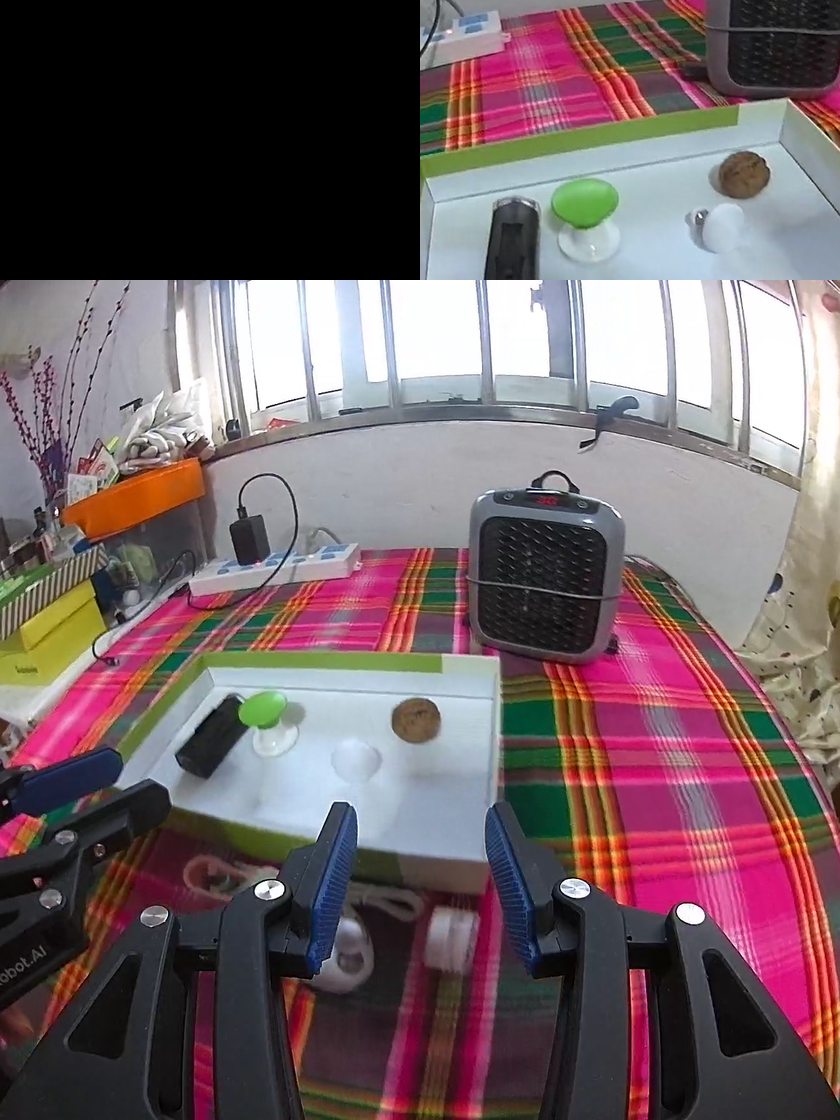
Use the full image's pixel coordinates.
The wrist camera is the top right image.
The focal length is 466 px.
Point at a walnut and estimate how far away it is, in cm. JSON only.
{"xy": [743, 172], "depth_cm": 25.8}
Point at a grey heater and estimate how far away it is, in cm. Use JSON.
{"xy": [781, 14], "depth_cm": 31.4}
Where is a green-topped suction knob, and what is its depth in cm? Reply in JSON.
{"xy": [583, 201], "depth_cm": 22.4}
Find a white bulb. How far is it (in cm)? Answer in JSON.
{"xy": [718, 227], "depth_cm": 22.8}
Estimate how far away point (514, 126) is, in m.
0.331
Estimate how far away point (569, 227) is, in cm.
24.8
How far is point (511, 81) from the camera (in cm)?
39.7
